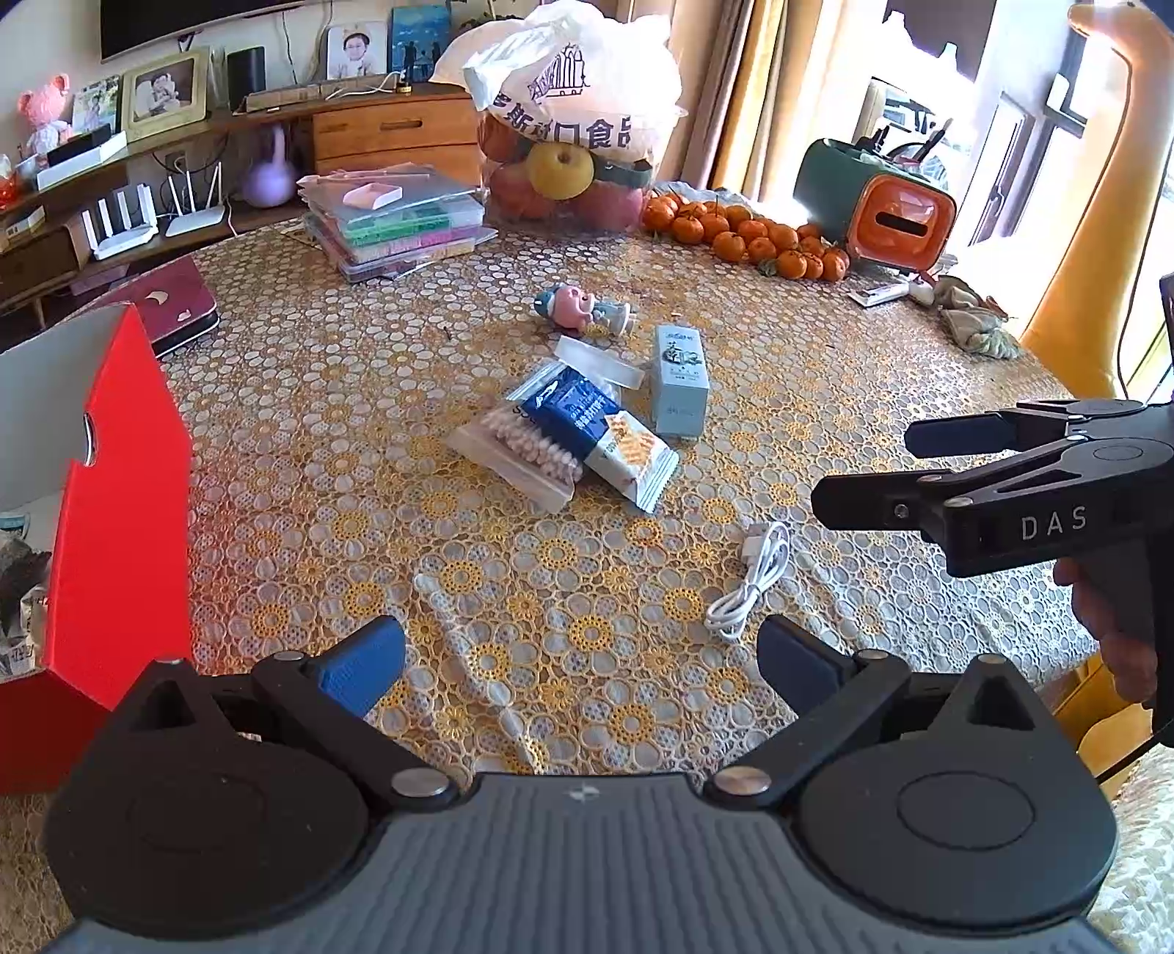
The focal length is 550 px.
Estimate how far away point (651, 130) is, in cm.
45.2
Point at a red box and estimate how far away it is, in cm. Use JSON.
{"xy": [128, 518], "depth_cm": 17.3}
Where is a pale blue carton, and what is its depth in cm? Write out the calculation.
Position in the image: (679, 362)
Opposite edges: (651, 381), (709, 381)
Size in pixels = 709 - 651 = 58 px
True size ≈ 3.5 cm
Depth = focal length · true size / size in pixels = 550 · 3.5 / 58 = 33.2 cm
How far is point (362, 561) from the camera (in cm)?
25.3
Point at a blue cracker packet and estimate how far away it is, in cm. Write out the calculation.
Position in the image: (569, 409)
Opposite edges: (528, 378), (666, 484)
Size in pixels = √((666 - 528)² + (484 - 378)²) = 174 px
True size ≈ 9.6 cm
Depth = focal length · true size / size in pixels = 550 · 9.6 / 174 = 30.3 cm
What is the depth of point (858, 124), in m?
1.300
